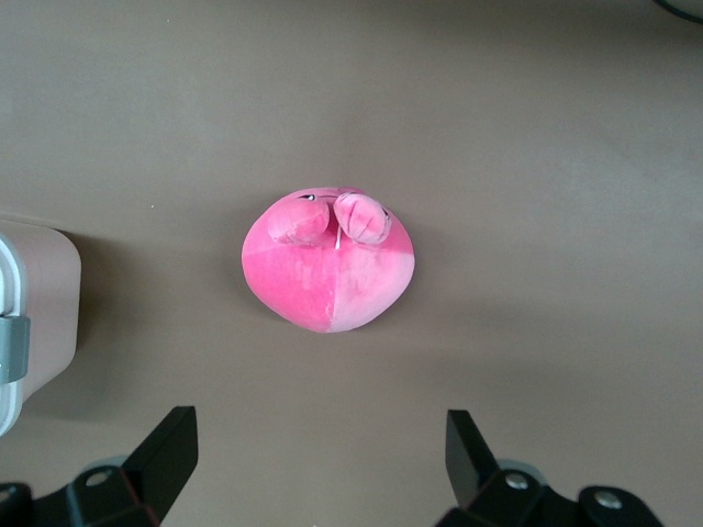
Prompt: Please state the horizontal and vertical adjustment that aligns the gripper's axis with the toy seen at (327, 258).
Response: The gripper should go 12 mm left and 37 mm up.

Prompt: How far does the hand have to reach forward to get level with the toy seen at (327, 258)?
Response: 256 mm in the pointing direction.

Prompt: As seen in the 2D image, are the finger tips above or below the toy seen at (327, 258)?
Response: The finger tips appear below the toy seen at (327, 258) in the 2D image.

